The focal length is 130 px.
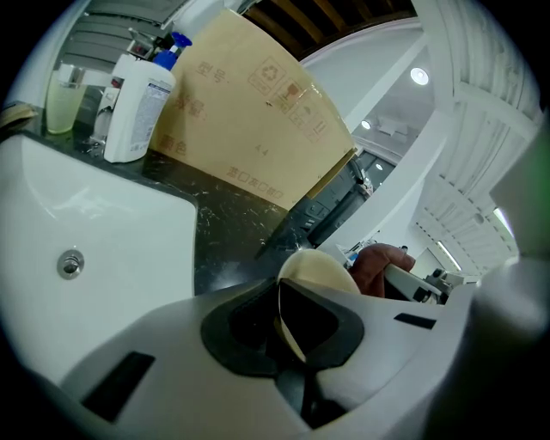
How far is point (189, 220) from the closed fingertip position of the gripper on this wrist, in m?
0.141

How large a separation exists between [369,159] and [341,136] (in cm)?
613.6

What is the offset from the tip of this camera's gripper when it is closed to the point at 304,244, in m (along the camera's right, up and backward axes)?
(0.067, -0.015, -0.215)

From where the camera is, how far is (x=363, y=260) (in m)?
0.177

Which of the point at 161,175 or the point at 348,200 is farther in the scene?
the point at 348,200

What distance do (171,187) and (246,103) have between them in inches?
8.65

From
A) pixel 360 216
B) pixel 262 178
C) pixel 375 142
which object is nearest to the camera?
pixel 262 178

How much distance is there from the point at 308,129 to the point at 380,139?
5.934m

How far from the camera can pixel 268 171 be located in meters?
0.360

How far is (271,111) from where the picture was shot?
0.241 m

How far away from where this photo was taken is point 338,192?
1.016 meters

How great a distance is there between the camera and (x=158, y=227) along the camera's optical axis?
0.380ft

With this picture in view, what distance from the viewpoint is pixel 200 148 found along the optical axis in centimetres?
25.0

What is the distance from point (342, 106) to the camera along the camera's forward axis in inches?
20.26

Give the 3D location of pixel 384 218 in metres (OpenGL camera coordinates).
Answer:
(0.962, -0.007, -0.952)

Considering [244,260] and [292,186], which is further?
[292,186]

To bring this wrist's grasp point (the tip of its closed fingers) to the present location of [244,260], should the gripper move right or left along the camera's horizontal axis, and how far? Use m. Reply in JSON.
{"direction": "left", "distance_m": 0.049}

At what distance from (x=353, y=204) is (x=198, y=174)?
1590mm

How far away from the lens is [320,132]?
0.312 metres

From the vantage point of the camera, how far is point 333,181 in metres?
0.902

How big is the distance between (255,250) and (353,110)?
0.761 m

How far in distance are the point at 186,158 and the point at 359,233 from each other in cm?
132.4

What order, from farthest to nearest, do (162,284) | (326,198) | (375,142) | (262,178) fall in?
1. (375,142)
2. (326,198)
3. (262,178)
4. (162,284)

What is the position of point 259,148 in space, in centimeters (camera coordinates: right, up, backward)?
(-3.9, 17.4, -30.0)

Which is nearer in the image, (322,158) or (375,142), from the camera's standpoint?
(322,158)

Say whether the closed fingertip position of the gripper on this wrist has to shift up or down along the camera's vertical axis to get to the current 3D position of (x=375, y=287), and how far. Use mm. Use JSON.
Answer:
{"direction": "down", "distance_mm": 49}

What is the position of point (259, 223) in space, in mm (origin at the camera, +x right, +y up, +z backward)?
(-33, -12, -258)
